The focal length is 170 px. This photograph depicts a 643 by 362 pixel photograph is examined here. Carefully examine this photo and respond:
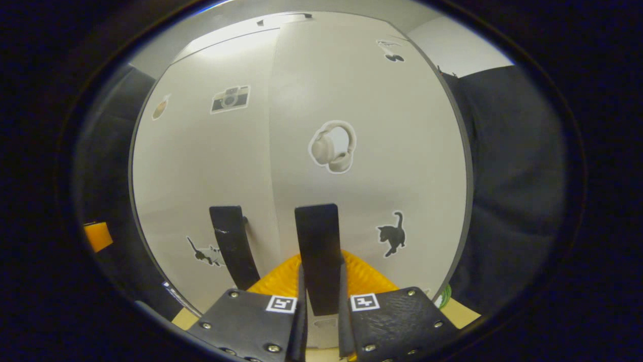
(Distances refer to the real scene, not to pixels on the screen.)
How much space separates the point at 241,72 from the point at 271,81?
51 mm

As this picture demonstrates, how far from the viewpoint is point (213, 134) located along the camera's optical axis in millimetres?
131

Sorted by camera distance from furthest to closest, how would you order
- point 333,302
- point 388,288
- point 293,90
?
point 293,90, point 333,302, point 388,288

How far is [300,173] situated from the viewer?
0.136 metres

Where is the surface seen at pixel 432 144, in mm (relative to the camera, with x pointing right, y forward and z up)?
(124, 147, 47)

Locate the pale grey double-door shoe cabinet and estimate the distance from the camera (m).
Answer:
(300, 124), 0.138 m

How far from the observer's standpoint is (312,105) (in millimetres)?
139

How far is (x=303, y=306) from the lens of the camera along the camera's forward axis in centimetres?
6.1

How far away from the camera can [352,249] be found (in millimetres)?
139

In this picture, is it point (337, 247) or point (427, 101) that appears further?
point (427, 101)

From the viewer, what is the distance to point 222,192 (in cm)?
13.0

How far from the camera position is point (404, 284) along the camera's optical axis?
0.143m

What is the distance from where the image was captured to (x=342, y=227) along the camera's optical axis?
13.8cm

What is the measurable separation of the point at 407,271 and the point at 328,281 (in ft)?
0.339

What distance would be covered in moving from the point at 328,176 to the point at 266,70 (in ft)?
0.511

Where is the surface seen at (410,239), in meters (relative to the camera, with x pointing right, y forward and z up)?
(0.094, 0.143, -0.070)

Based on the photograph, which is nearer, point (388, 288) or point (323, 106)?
point (388, 288)

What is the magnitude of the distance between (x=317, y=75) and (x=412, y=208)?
0.187 meters
